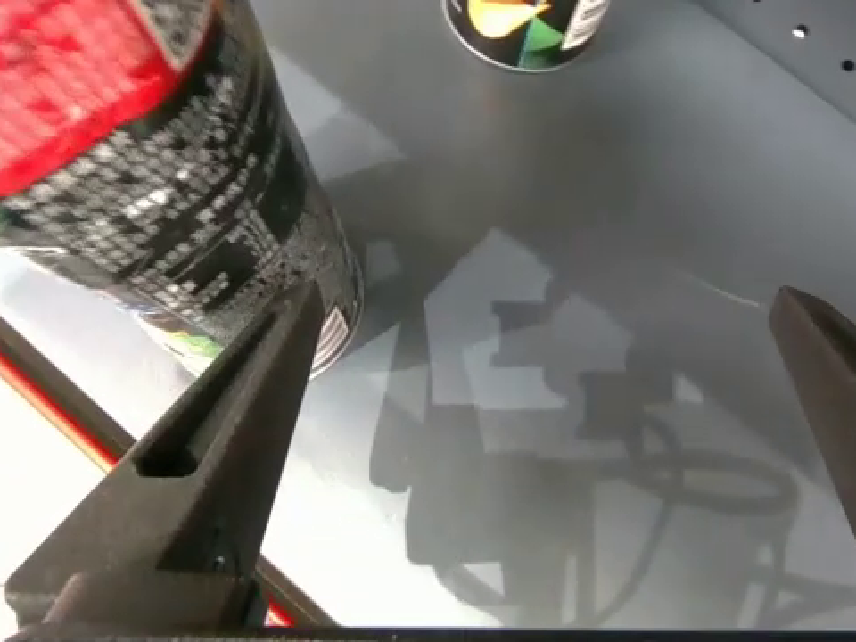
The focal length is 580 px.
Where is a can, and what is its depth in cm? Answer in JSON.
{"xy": [530, 34], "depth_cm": 25.2}
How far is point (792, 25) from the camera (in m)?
0.274
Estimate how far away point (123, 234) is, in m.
0.081
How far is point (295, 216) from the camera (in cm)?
11.6
